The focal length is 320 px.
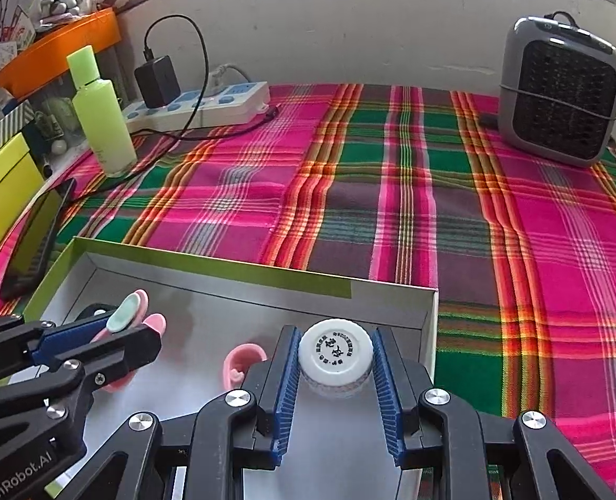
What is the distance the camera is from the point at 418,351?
0.142 metres

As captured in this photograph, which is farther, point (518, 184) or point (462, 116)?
point (462, 116)

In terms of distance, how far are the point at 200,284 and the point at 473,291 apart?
15.5cm

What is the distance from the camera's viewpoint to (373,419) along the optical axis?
12.7 cm

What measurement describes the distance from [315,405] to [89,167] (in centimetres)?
42.2

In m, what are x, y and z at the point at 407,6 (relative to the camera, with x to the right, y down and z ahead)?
(0.134, -0.351, 0.352)

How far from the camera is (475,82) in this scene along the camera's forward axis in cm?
40.1

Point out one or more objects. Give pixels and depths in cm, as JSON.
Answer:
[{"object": "small white-capped bottle", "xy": [335, 349], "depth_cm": 11.0}]

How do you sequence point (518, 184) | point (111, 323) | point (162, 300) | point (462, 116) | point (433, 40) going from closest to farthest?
point (111, 323) < point (162, 300) < point (518, 184) < point (462, 116) < point (433, 40)

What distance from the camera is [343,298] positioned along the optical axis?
14.9cm

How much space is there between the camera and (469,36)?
35.3 centimetres

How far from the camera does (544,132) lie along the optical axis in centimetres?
21.8

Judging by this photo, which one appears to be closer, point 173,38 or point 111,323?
point 111,323

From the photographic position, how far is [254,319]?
0.170m

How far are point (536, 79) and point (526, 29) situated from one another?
46 millimetres

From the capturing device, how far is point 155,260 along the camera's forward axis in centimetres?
17.6

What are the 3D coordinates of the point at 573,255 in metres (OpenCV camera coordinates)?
(0.179, 0.003, 0.165)

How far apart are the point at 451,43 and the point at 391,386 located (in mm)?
485
